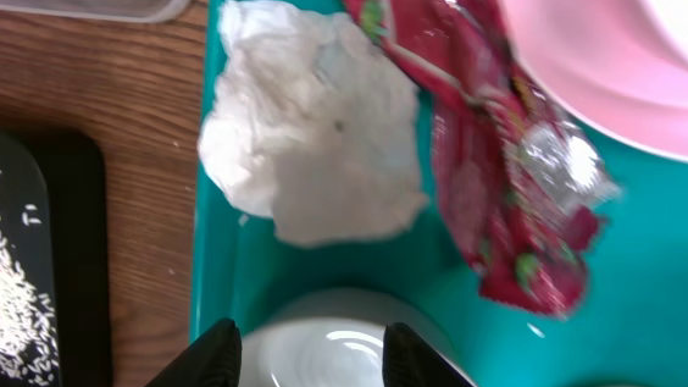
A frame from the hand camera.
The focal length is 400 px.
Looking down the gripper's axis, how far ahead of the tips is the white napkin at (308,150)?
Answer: 6.3 cm.
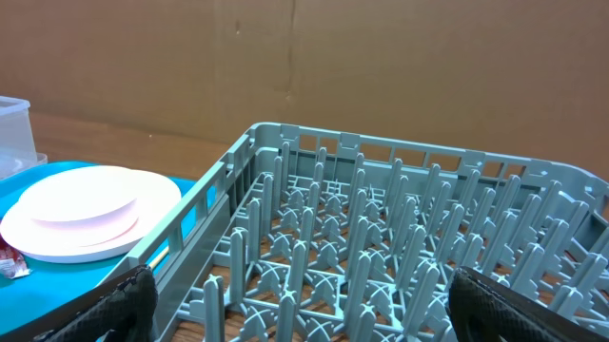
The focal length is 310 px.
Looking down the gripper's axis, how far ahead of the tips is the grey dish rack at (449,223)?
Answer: 20.3 cm.
